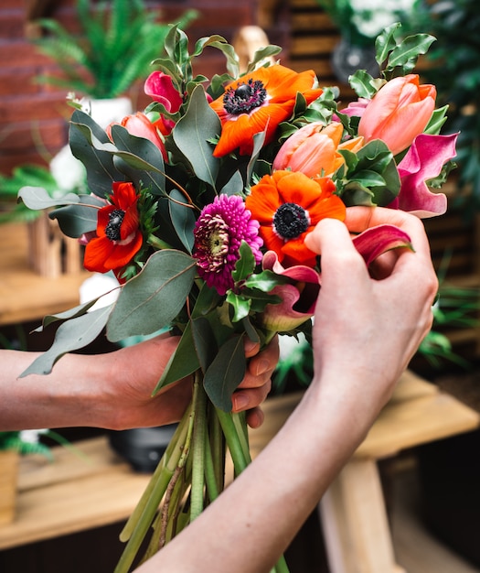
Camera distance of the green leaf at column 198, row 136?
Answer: 74.6 centimetres or so.
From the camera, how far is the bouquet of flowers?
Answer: Approximately 70.7 centimetres.
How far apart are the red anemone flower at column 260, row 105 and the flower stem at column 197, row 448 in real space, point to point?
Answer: It comes to 25.5 centimetres.
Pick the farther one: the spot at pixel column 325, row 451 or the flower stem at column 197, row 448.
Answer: The flower stem at column 197, row 448, by depth.
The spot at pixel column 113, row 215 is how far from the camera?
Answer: Somewhere near 74.6 centimetres.
